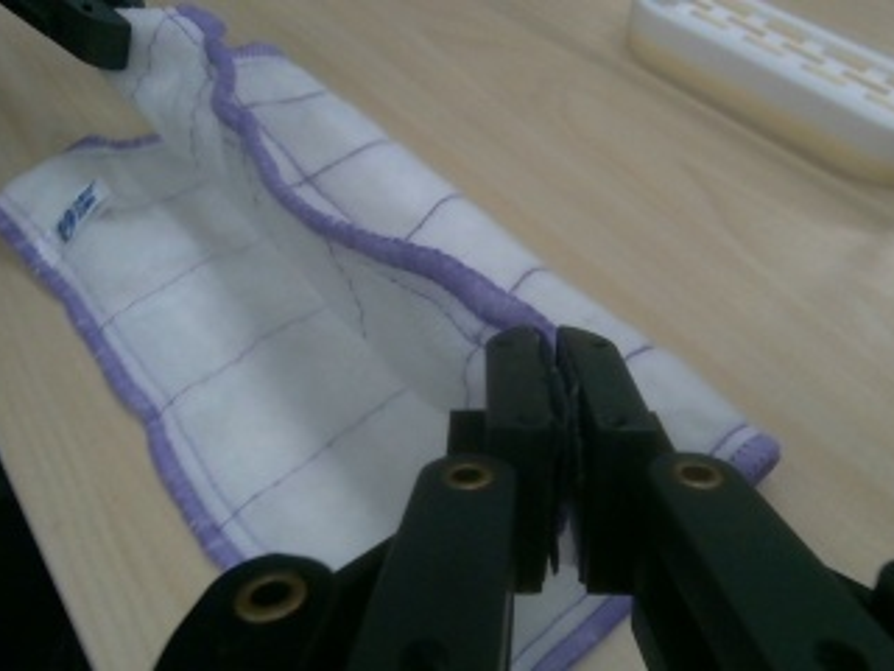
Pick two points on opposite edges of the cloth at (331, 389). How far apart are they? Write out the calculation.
True size ≈ 13.3 cm
Edges: (207, 550), (473, 208)
Size in the image = √((473 - 207)² + (550 - 208)²) = 433 px
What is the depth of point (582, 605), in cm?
15.6
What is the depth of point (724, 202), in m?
0.241
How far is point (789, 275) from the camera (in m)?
0.220
